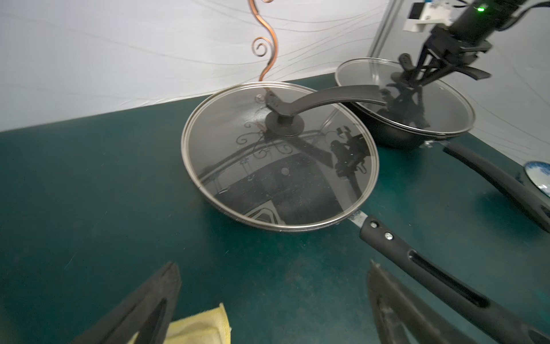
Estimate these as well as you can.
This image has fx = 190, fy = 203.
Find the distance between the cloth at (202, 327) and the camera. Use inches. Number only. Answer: 8.4
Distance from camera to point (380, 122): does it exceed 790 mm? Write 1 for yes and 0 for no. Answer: 0
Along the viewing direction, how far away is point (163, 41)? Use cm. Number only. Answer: 41.2
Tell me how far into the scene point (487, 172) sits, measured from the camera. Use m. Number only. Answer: 0.301
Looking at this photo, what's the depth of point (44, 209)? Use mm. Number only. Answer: 289
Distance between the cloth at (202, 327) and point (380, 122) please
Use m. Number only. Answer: 0.429
